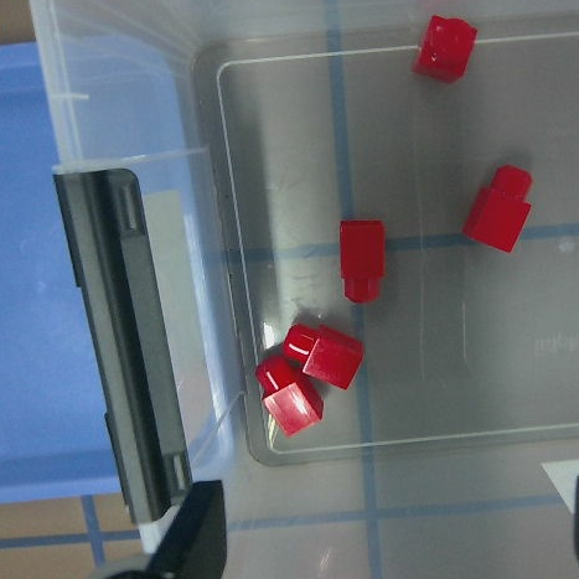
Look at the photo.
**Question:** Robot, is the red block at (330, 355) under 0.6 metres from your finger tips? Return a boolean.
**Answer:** true

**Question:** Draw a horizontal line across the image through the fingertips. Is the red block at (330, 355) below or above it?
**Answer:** above

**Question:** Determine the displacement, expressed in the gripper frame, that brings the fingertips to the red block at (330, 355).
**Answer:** left 0.030 metres, down 0.022 metres, forward 0.250 metres

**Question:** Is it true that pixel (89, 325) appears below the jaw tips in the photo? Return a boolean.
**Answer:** false

